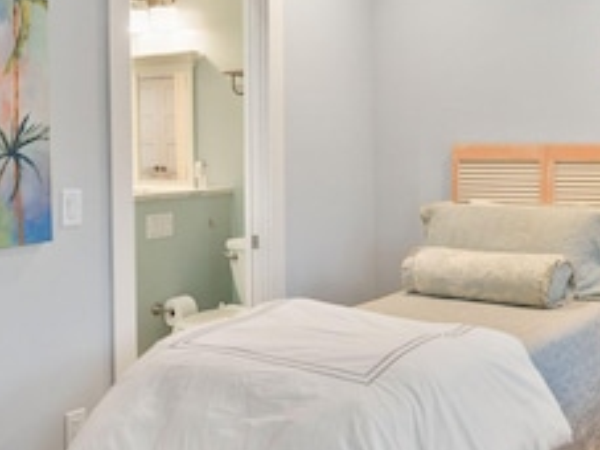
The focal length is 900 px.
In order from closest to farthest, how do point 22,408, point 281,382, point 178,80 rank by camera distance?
point 281,382
point 22,408
point 178,80

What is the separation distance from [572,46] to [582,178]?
0.60 m

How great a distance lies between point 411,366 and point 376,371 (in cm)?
10

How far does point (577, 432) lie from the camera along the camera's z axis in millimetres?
2898

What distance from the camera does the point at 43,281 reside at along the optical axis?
3.18 m

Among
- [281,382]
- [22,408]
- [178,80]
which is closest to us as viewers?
[281,382]

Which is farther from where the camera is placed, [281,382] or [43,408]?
[43,408]

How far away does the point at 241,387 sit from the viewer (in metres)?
2.33

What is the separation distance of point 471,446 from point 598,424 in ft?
3.30

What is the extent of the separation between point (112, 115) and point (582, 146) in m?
1.98

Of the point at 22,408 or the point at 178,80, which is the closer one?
the point at 22,408

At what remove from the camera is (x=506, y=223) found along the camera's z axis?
3608 millimetres

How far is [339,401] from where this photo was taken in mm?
2172

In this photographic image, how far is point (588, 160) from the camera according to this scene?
151 inches

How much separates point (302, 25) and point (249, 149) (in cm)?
62

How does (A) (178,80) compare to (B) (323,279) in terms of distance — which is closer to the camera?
(B) (323,279)

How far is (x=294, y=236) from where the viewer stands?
13.5 ft

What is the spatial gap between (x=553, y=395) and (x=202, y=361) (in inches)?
42.2

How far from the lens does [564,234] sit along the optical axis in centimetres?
346

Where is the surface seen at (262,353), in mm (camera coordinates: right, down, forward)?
(-85, 337, 2465)

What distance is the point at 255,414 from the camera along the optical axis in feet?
7.44

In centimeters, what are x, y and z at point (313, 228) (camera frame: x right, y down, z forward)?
(8, 1, 422)

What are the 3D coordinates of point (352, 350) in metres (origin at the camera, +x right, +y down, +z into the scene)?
(0.15, 0.33, 2.42)
